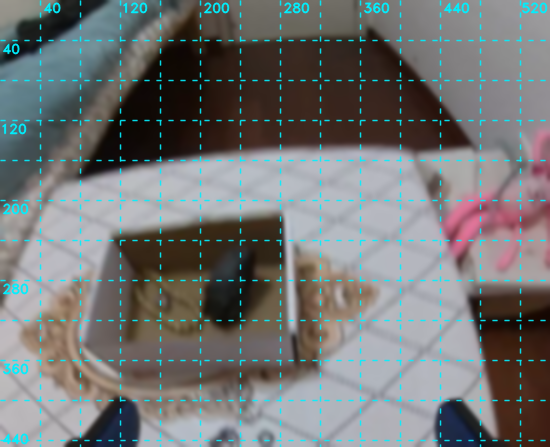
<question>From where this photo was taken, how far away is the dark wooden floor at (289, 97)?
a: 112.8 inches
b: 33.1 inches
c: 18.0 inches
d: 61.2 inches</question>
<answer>d</answer>
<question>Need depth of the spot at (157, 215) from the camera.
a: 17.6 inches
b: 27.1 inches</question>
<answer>a</answer>
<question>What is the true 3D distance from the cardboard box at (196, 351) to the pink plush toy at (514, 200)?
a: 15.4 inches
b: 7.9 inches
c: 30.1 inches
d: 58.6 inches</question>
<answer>c</answer>
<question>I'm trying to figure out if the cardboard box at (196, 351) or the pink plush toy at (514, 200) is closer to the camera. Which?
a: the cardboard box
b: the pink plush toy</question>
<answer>a</answer>
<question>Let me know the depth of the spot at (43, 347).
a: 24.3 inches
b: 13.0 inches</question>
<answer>b</answer>
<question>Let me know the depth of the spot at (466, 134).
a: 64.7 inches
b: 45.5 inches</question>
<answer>b</answer>
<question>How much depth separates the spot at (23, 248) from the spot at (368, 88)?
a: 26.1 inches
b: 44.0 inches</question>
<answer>b</answer>
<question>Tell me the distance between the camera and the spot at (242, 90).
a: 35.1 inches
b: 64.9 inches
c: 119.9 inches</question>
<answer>b</answer>
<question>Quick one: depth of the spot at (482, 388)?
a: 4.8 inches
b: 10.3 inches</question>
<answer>b</answer>
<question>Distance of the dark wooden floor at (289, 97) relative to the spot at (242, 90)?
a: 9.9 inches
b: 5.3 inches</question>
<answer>a</answer>
